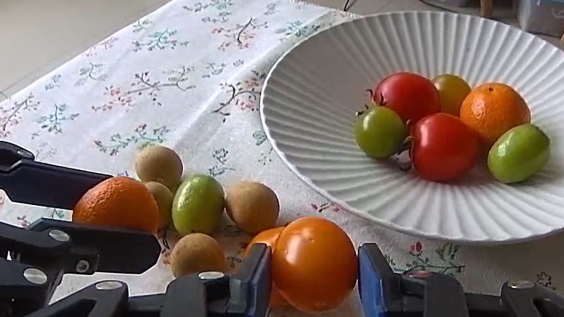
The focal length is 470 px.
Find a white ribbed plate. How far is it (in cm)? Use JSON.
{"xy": [315, 88], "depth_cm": 27.8}
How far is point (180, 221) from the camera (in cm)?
22.0
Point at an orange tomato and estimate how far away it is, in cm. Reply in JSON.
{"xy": [315, 267], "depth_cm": 13.1}
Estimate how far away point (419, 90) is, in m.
0.258
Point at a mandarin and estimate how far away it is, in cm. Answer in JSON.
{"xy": [493, 108], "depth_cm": 23.7}
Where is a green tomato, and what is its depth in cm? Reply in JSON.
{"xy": [378, 131], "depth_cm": 23.9}
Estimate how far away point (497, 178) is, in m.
0.226
